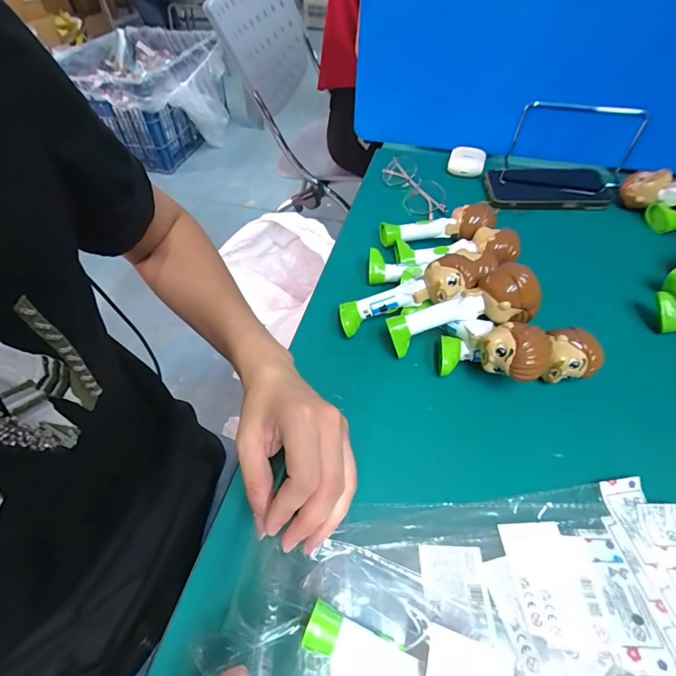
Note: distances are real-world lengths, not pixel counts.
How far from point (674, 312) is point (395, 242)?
0.264 metres

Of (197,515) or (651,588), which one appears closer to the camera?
(651,588)

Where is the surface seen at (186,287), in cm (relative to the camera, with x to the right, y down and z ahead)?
(-13.2, -4.3, 32.7)

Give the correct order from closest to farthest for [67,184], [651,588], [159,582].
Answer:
[67,184]
[651,588]
[159,582]

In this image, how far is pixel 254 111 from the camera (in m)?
2.402

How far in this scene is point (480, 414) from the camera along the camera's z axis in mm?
314

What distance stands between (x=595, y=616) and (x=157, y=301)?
133.8 centimetres

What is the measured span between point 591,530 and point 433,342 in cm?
17.6

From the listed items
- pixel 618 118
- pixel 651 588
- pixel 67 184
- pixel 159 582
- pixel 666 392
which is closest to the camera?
pixel 67 184

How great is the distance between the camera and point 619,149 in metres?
0.527

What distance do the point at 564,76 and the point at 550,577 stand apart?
1.616 ft

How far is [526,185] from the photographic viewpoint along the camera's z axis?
1.965 ft

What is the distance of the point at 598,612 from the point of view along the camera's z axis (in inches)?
9.06

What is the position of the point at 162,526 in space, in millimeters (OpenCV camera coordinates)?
(-138, 149, 293)

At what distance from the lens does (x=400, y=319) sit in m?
0.327

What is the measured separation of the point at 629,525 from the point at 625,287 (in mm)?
258

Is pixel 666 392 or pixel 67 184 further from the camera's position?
pixel 666 392

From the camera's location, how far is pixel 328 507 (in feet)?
0.694

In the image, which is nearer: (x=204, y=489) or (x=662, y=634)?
(x=662, y=634)

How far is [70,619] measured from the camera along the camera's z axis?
0.242 m

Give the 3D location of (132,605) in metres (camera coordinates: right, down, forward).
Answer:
(-0.153, 0.199, 0.274)

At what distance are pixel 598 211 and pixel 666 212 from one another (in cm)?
6.6

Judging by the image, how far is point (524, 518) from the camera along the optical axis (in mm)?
263
